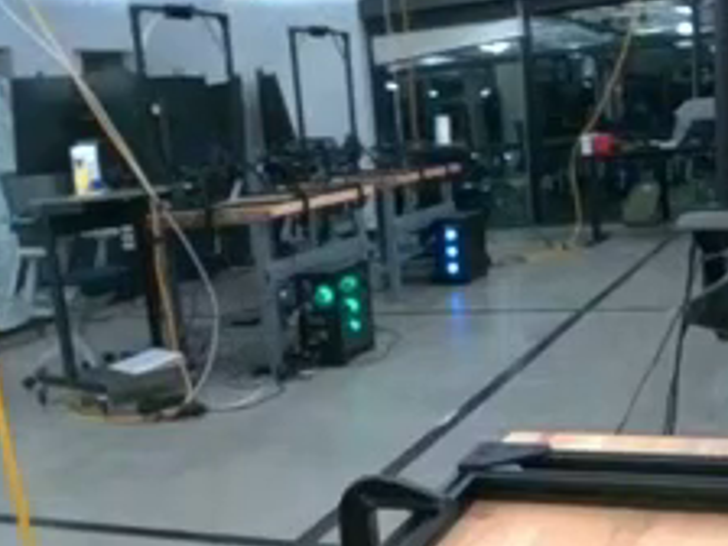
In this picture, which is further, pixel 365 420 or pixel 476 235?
pixel 476 235

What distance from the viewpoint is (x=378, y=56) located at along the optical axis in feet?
21.043

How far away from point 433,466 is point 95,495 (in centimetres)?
114.7

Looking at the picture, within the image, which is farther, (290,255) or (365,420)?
(290,255)

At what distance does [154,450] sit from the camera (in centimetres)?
396.6

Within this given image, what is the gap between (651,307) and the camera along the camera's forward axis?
209.04 inches

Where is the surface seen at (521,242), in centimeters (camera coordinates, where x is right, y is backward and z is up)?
(100.2, -681.7, 18.3)

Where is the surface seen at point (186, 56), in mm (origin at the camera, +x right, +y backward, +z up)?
(-969, -5894, 1162)

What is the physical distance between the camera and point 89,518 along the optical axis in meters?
3.279

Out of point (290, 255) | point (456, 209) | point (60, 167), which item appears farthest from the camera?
point (456, 209)

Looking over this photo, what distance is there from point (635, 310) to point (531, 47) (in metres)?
1.837

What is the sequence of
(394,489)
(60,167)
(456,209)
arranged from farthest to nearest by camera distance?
(456,209) > (60,167) > (394,489)

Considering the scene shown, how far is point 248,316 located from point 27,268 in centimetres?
127.8

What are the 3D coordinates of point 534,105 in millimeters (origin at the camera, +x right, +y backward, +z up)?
(993, -6320, 961)

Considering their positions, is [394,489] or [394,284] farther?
[394,284]

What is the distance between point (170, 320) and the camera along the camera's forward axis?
507.1 centimetres

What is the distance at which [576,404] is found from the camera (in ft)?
12.668

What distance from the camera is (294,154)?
5786 mm

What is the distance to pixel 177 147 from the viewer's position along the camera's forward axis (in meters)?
5.148

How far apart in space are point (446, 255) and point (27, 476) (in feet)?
10.766

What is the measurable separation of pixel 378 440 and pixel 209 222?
1.665 metres

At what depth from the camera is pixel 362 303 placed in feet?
17.346

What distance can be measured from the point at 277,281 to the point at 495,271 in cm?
201.1
